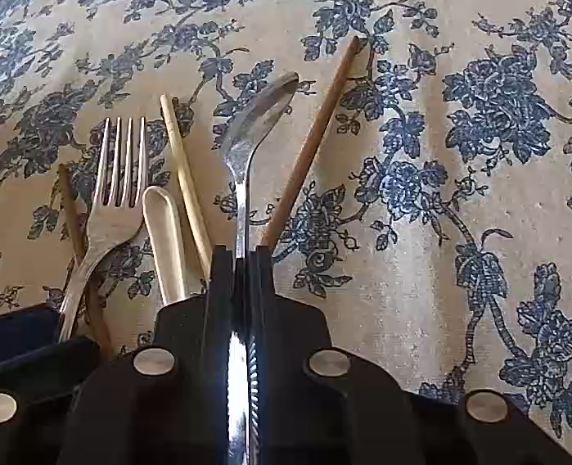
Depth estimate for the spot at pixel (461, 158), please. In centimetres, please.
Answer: 19.1 centimetres
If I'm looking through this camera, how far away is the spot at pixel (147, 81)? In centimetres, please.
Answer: 25.3 centimetres
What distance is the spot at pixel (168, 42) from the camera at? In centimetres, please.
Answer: 26.9 centimetres
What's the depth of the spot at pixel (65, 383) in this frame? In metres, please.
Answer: 0.155 metres
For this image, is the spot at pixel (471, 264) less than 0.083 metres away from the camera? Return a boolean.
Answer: false
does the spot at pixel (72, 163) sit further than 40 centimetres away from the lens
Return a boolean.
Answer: false
